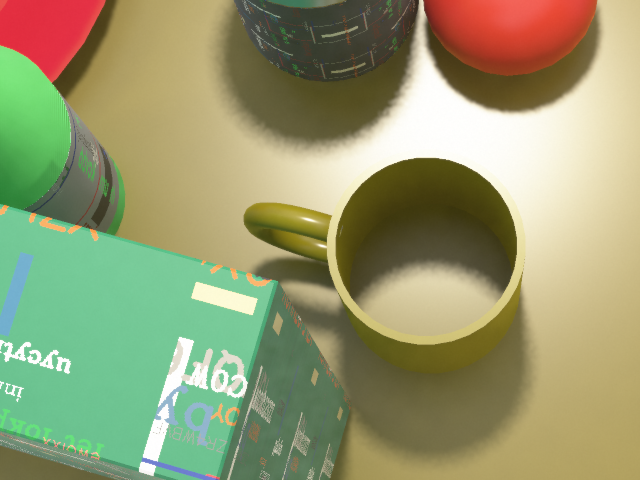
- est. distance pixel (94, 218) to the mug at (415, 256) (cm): 13
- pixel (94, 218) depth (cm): 77
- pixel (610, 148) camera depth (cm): 80
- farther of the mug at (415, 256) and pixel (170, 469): mug at (415, 256)
